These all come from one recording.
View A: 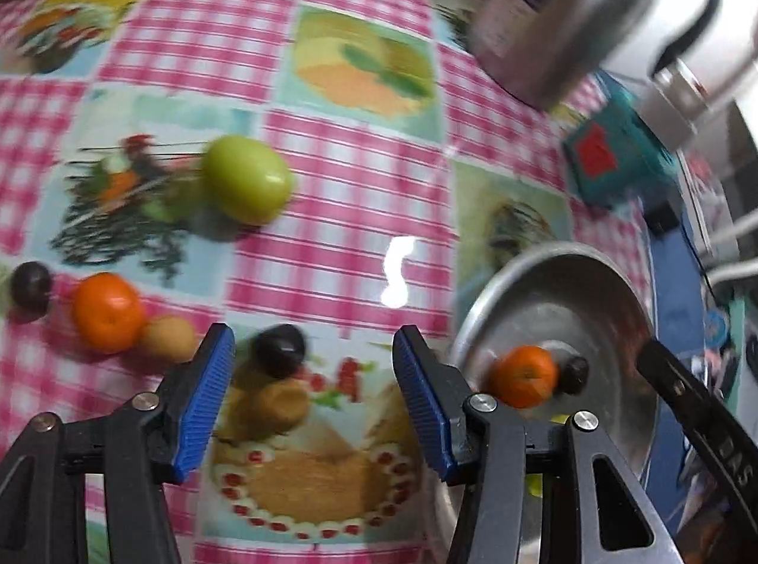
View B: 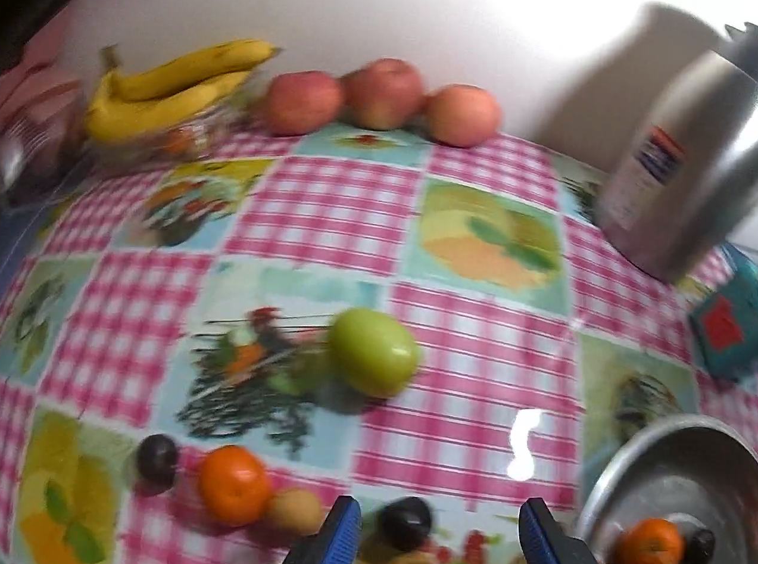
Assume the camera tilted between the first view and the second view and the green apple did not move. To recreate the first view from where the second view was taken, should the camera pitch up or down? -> Down.
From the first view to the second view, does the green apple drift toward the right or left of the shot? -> Right.
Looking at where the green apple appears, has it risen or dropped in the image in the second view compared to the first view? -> Dropped.
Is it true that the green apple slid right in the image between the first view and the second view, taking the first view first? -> Yes.
